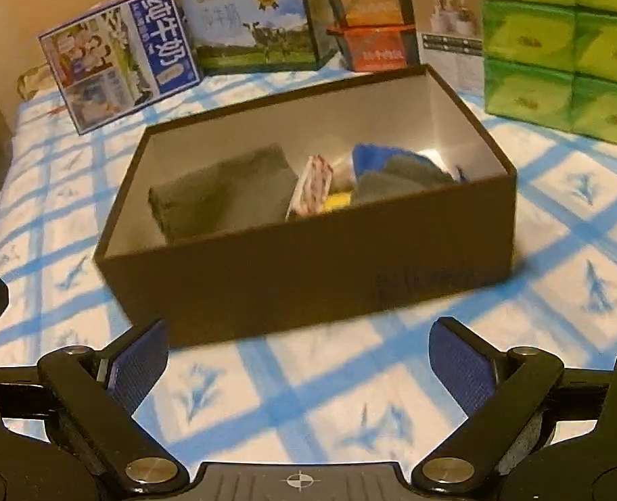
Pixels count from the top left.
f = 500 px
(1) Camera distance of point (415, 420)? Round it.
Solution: That's 35 cm.
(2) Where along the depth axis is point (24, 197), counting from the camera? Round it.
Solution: That's 77 cm.
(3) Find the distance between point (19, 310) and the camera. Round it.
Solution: Looks like 54 cm.
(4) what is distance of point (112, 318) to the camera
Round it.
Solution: 50 cm, roughly.
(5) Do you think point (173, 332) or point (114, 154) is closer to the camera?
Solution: Point (173, 332) is in front.
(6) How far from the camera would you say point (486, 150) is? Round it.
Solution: Its depth is about 42 cm.
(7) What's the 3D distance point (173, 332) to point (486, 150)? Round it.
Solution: ~32 cm
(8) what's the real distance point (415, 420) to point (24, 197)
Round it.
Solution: It comes to 74 cm.
